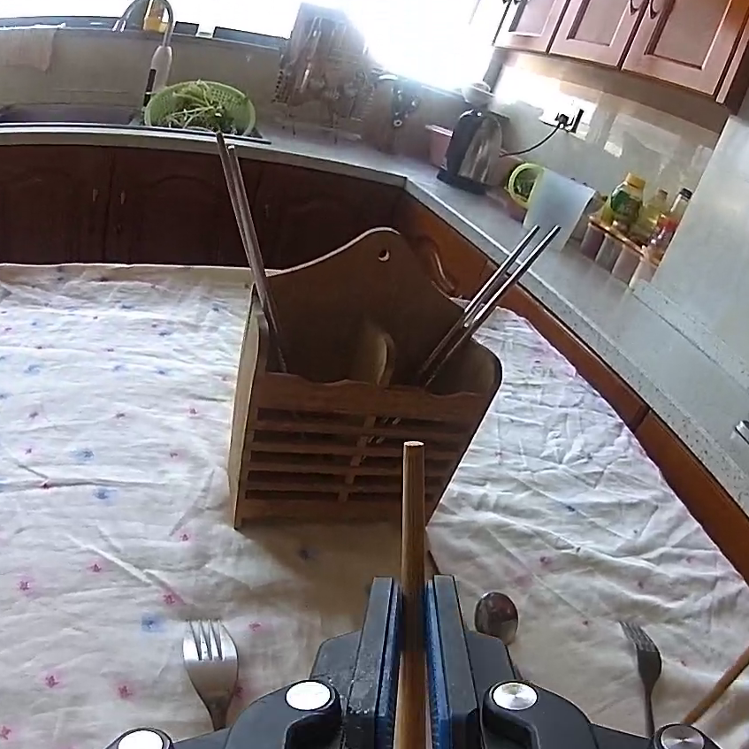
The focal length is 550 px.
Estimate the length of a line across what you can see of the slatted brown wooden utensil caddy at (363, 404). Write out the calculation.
True size ≈ 18.6 cm
Opposite edges: (354, 239), (370, 521)
Size in pixels = √((370 − 354)² + (521 − 239)²) = 282 px
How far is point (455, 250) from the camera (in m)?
1.078
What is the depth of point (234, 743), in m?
0.063
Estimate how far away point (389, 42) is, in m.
1.562
